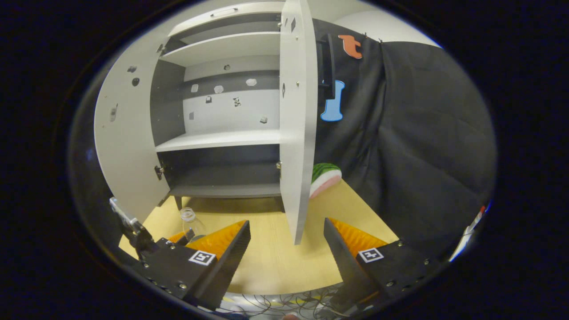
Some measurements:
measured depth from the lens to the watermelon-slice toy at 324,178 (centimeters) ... 59.9
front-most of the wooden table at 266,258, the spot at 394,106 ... wooden table at 266,258
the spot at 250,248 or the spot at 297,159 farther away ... spot at 250,248
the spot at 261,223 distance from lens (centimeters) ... 50.6
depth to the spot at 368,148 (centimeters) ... 82.9
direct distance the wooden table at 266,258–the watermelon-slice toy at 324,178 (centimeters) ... 43.2
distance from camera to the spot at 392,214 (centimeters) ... 72.4
